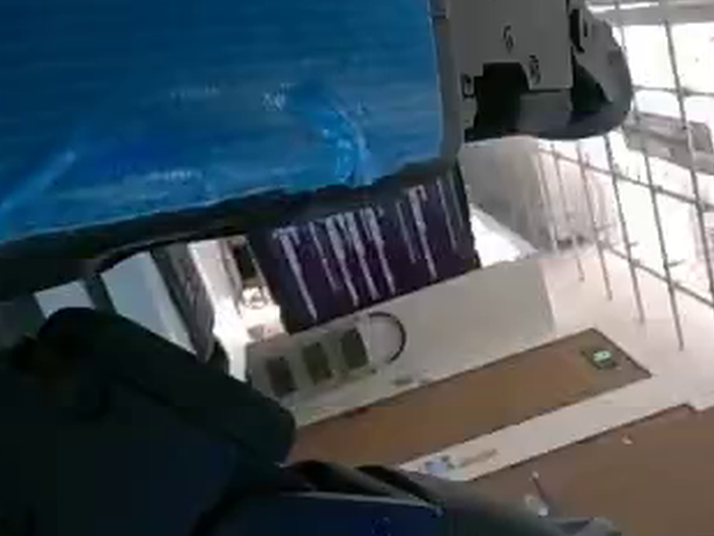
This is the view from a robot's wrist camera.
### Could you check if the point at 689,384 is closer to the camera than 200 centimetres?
no

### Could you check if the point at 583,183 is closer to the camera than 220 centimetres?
no

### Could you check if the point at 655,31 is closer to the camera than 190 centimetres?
no

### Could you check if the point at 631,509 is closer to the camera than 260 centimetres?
no

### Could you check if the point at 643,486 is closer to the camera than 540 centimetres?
yes

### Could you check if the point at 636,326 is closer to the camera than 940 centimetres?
yes

